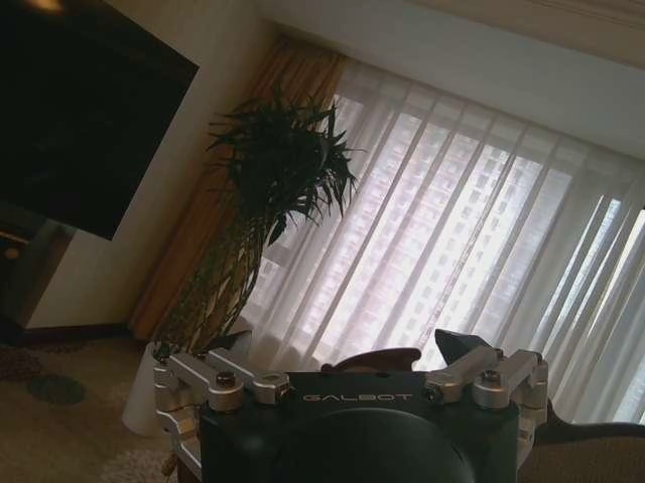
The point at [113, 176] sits 179.0 centimetres from the camera.
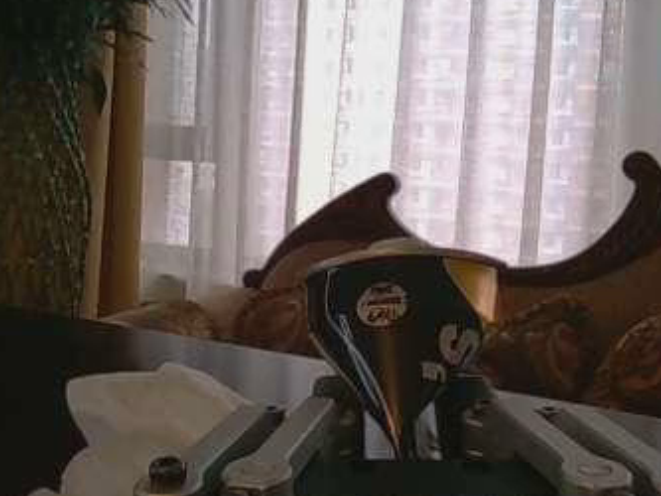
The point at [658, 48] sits 203.2 centimetres from the camera.
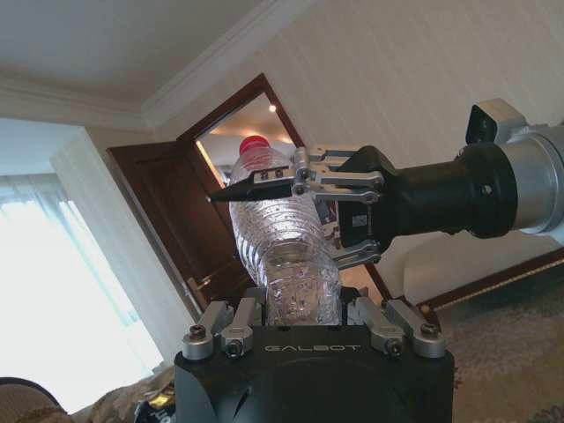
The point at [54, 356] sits 211.5 centimetres from the camera.
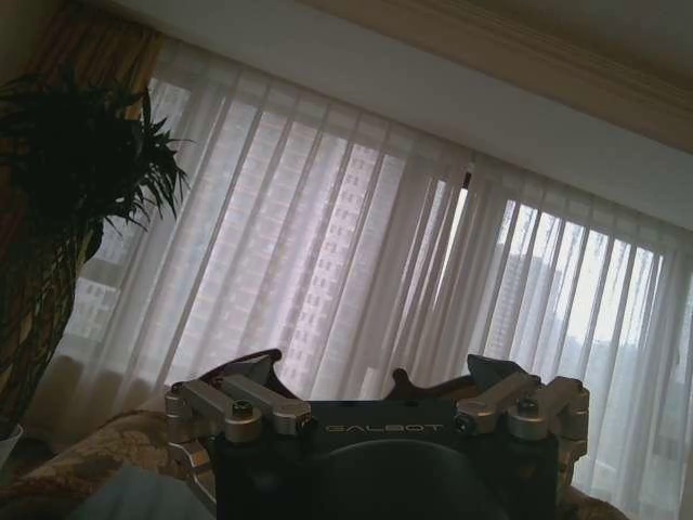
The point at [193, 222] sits 239.6 centimetres from the camera.
